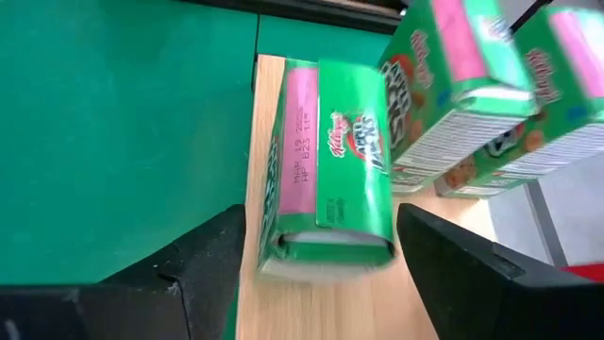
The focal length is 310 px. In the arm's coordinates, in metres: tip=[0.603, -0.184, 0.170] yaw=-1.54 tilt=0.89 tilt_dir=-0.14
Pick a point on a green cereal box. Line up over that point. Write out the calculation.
Green cereal box: at (325, 175)
Going straight down, the gripper lands at: (330, 220)
Error right in the image ≈ -0.009 m
Error up in the image ≈ 0.004 m
Image right, in the arm's axes = (cos(yaw), sin(yaw)) = (cos(-1.54), sin(-1.54)) = (0.031, -1.000)
Image up, in the arm's axes = (-sin(yaw), cos(yaw)) = (1.000, 0.031)
Move = error right * image right + error up * image up = -0.009 * (0.031, -1.000) + 0.004 * (1.000, 0.031) = (0.004, 0.009) m
New position = tip + move = (0.603, -0.184) + (0.004, 0.009) = (0.607, -0.175) m
Length of the move = sqrt(0.004^2 + 0.009^2) = 0.010 m
Already lined up (within 0.02 m)? 0.010 < 0.02, so yes
